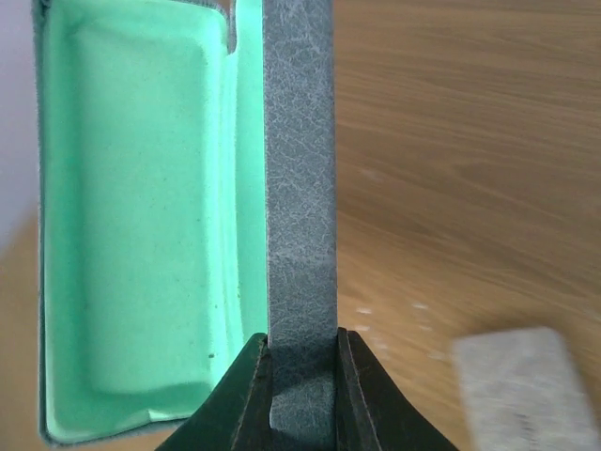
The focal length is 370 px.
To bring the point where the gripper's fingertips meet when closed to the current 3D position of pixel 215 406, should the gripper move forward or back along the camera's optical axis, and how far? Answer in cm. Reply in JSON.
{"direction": "back", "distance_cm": 3.6}

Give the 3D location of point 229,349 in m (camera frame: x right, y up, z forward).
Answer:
(-0.028, -0.048, 0.144)

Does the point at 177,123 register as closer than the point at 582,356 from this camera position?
Yes

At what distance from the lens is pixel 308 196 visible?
3.14 inches

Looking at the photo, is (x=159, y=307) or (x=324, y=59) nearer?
(x=324, y=59)

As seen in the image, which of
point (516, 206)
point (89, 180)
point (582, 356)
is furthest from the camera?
point (516, 206)

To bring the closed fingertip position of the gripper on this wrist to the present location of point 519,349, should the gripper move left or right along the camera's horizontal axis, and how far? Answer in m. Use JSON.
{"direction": "right", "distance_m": 0.138}

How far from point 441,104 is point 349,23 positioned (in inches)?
7.53

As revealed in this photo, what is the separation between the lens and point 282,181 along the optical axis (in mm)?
79

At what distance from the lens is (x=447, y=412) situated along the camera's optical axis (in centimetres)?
25.9

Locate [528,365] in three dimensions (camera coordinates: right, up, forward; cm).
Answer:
(14.1, -8.6, 22.6)

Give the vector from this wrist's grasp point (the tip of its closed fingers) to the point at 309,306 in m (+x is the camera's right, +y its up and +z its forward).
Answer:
(0.001, 0.016, -0.016)

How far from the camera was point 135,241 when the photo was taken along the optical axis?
0.462ft

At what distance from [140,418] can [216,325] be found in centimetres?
4.1

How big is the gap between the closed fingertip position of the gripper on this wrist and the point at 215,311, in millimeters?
61

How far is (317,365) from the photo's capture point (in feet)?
0.240

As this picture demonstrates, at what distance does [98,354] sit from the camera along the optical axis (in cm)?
13.2

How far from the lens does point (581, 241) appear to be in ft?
0.905

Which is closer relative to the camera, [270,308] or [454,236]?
[270,308]

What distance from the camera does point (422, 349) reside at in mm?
282

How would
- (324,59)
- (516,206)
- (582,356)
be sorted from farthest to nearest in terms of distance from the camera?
(516,206)
(582,356)
(324,59)

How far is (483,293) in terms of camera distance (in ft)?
0.933

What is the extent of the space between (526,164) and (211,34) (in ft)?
0.942

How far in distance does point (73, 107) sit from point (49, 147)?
0.059ft

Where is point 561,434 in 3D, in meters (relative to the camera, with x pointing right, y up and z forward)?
(0.147, -0.118, 0.207)

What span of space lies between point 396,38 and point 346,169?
0.616 feet

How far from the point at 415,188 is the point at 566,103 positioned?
0.152 metres
